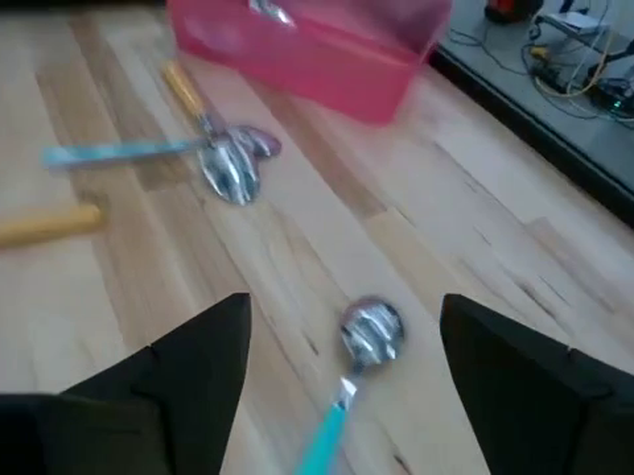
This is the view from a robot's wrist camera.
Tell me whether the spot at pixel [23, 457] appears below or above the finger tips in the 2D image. Below.
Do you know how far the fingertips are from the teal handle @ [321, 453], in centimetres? 13.6 cm.
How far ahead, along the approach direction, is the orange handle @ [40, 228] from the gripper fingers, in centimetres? 15.1 cm.
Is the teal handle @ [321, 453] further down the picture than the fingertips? Yes.
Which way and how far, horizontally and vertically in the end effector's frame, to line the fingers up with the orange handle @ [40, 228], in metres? 0.177 m left and 0.030 m down.
